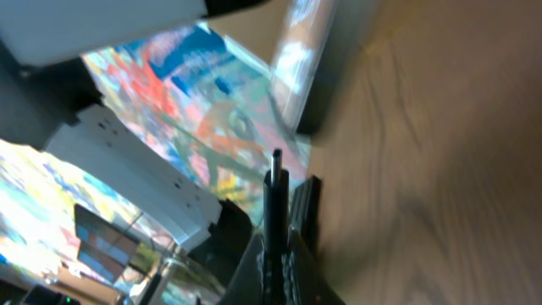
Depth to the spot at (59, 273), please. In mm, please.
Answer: approximately 3174 mm
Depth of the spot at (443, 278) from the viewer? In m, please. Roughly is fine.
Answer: approximately 0.24 m
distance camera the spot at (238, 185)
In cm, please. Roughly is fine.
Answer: approximately 122 cm
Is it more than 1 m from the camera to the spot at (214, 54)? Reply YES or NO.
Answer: NO
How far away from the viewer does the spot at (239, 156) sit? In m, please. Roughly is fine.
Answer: approximately 1.10 m
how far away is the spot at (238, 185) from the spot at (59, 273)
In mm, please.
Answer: approximately 3277 mm
